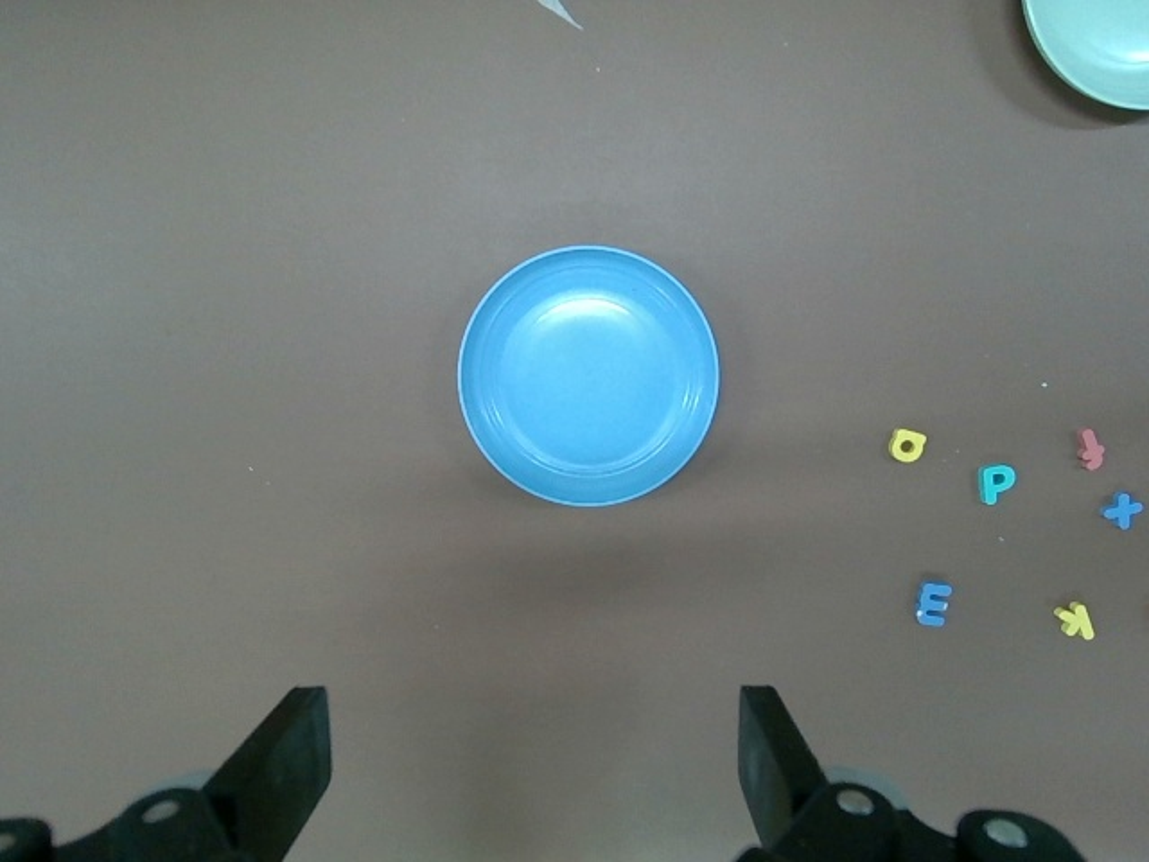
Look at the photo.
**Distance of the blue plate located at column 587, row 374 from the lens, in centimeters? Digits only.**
54.5

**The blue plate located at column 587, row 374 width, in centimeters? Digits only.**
20.0

